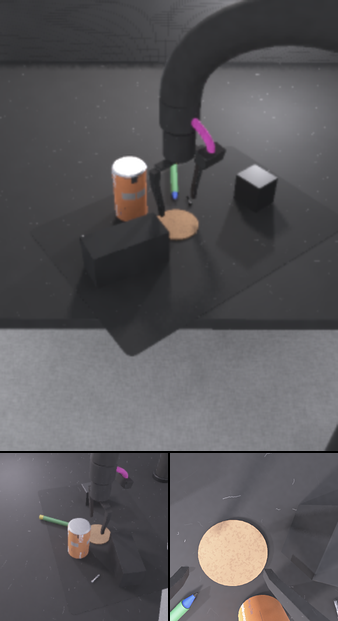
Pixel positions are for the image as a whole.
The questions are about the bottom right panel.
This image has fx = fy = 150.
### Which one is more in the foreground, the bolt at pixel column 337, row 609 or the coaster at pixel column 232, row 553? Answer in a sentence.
Out of the bolt at pixel column 337, row 609 and the coaster at pixel column 232, row 553, closest to the camera is the coaster.

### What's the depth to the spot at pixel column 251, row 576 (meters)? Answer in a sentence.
The spot at pixel column 251, row 576 is at a depth of 0.202 m.

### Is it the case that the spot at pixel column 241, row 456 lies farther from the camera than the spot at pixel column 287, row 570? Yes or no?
no

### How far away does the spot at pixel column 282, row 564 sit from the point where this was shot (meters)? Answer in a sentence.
The distance from the camera to the spot at pixel column 282, row 564 is 0.211 m.

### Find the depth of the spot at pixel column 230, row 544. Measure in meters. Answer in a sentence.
From the viewpoint of this photo, the spot at pixel column 230, row 544 is 0.187 m away.

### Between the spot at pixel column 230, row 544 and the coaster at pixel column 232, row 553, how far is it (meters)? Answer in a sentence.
From the coaster at pixel column 232, row 553 to the spot at pixel column 230, row 544 it is 0.012 m.

